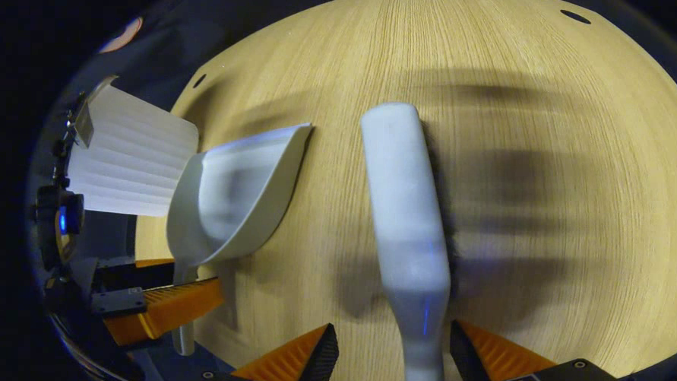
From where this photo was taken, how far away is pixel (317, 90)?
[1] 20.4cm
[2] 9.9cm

[1]

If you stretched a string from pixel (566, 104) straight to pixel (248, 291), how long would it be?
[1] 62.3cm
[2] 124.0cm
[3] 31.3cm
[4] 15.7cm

[3]

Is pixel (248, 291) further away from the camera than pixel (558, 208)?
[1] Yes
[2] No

[1]

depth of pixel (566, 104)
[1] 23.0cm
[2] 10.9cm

[2]

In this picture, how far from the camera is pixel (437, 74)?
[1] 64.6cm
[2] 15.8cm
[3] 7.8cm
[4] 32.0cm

[2]

